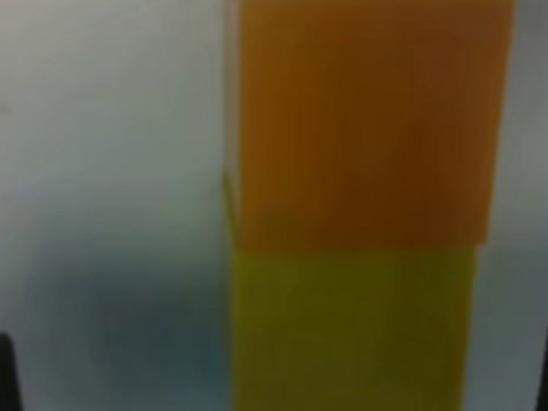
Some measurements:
* **the orange block seen at (370, 111) z-depth:** 10.9 cm.
* **distance from camera to the spot at (362, 217):** 11.5 cm.
* **the spot at (135, 373) vs the spot at (445, 347) nearer:** The spot at (445, 347).
* **dist the spot at (362, 217) to the orange block seen at (370, 111):** 1.7 cm.
* **depth at the spot at (376, 254):** 11.8 cm.
* **the spot at (63, 209) distance from lens:** 15.5 cm.
* **camera range to the spot at (102, 387):** 17.0 cm.
